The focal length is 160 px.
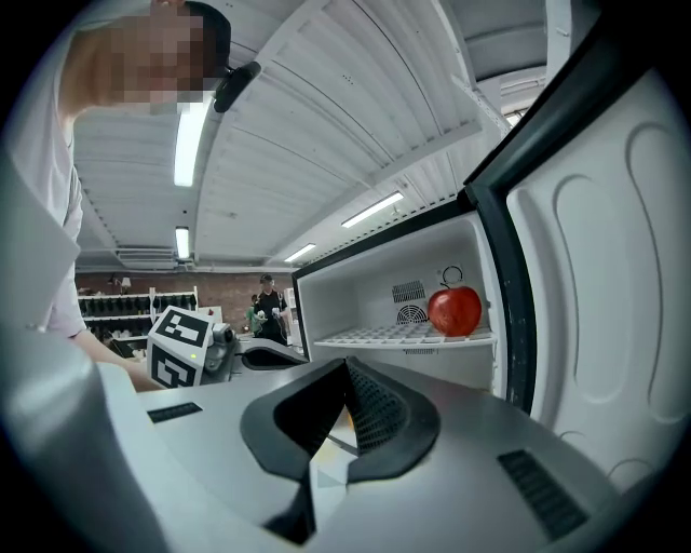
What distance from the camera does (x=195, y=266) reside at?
3.103 m

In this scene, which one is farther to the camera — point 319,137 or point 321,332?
point 319,137

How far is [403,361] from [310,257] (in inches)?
178.88

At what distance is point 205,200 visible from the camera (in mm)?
1573

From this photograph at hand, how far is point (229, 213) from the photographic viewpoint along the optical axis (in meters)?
2.269

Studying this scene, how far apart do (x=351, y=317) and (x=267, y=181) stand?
2.285 metres

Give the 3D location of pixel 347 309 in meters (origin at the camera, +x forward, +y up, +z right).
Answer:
(0.487, -0.099, 0.002)

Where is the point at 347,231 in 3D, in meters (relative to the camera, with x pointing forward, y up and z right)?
(3.747, 1.050, 0.016)

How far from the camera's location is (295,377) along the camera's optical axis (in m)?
0.078

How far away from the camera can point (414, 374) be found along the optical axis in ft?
0.261

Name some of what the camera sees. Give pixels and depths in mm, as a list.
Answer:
- apple (454,310): 195 mm

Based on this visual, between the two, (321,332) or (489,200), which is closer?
(489,200)

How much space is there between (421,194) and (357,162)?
166.3 cm

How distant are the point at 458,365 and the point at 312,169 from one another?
238.1 cm

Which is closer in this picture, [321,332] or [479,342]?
[479,342]

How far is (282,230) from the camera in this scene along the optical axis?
330.6 cm

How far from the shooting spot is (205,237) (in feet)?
8.744

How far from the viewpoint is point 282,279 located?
4540 millimetres
